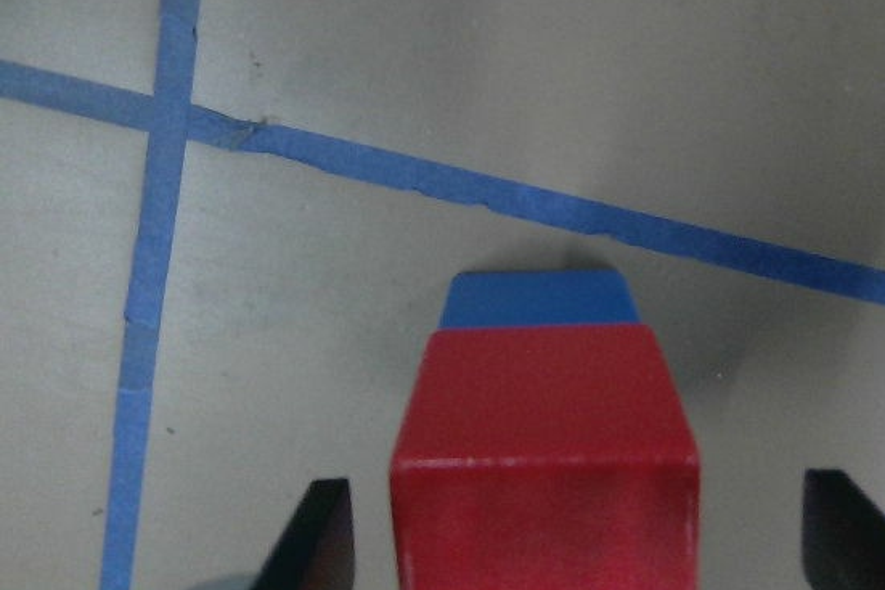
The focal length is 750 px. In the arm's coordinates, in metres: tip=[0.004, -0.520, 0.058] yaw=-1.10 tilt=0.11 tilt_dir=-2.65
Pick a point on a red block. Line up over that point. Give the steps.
Red block: at (546, 462)
Spot straight below the gripper: (558, 374)
Gap right in the picture ≈ -0.006 m
Gap up in the picture ≈ 0.028 m, ignoring height (the point only appears below the landing spot because of the viewpoint)
Picture right, in the arm's axes = (cos(yaw), sin(yaw)) = (cos(-1.10), sin(-1.10)) = (0.454, -0.891)
Picture up, in the arm's axes = (-sin(yaw), cos(yaw)) = (0.891, 0.454)
Move = gap right * picture right + gap up * picture up = -0.006 * (0.454, -0.891) + 0.028 * (0.891, 0.454) = (0.022, 0.018) m
New position = tip + move = (0.004, -0.520) + (0.022, 0.018) = (0.026, -0.502) m
Length of the move = sqrt(0.022^2 + 0.018^2) = 0.028 m
Lined up before moving (within 0.02 m)? 0.028 >= 0.02, so no
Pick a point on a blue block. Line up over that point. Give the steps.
Blue block: at (540, 298)
Spot straight below the gripper: (558, 374)
Gap right in the picture ≈ -0.006 m
Gap up in the picture ≈ 0.031 m
Picture right, in the arm's axes = (cos(yaw), sin(yaw)) = (cos(-1.10), sin(-1.10)) = (0.454, -0.891)
Picture up, in the arm's axes = (-sin(yaw), cos(yaw)) = (0.891, 0.454)
Move = gap right * picture right + gap up * picture up = -0.006 * (0.454, -0.891) + 0.031 * (0.891, 0.454) = (0.025, 0.019) m
New position = tip + move = (0.004, -0.520) + (0.025, 0.019) = (0.029, -0.501) m
Length of the move = sqrt(0.025^2 + 0.019^2) = 0.031 m
Lined up before moving (within 0.02 m)? 0.031 >= 0.02, so no
